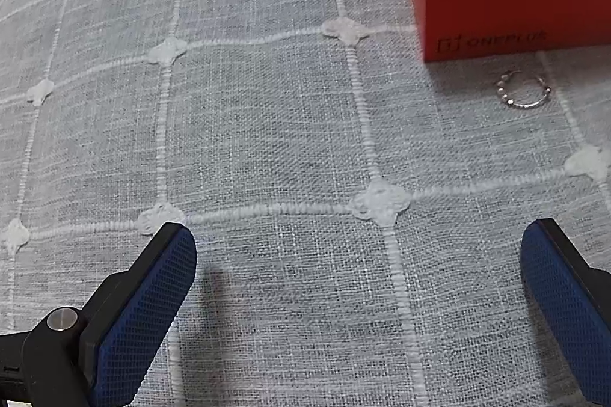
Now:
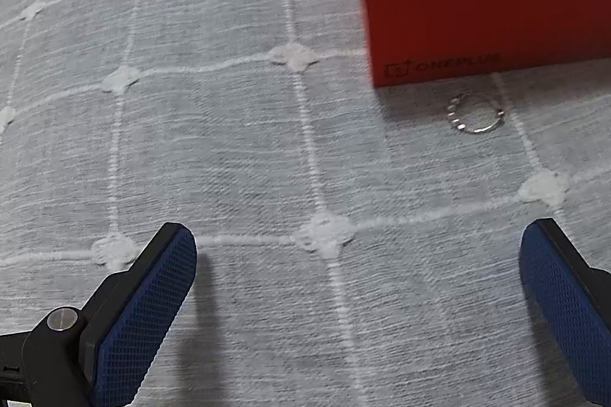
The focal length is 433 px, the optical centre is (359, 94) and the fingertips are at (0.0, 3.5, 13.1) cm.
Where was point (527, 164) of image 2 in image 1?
[572, 140]
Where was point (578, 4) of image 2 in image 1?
out of view
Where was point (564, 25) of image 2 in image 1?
[608, 7]
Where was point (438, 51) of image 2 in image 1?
[490, 28]
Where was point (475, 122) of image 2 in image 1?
[523, 98]
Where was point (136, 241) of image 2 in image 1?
[185, 211]
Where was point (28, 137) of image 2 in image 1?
[68, 109]
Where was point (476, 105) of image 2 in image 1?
[523, 82]
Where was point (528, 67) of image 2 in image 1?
[572, 47]
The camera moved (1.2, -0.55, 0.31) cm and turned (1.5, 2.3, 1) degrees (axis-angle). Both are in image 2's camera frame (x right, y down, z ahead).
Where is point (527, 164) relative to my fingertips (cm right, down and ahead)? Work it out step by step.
In image 1: (572, 140)
Lens distortion: too large to triangulate
Depth by eye ~ 13.0 cm
Right of the camera ~ 5.3 cm
Down from the camera ~ 2.2 cm
Offset = (right, down, depth) - fingertips = (5.3, 2.2, 13.0) - (0.0, 3.5, 13.1) = (5.3, -1.3, -0.1) cm
Between the fingers? no
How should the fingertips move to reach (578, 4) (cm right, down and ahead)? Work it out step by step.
In image 1: out of view, so can't triangulate
Depth by eye ~ 12.5 cm
Right of the camera ~ 7.0 cm
Down from the camera ~ -2.9 cm
Offset = (right, down, depth) - fingertips = (7.0, -2.9, 12.5) - (0.0, 3.5, 13.1) = (7.0, -6.4, -0.6) cm
Between the fingers? no
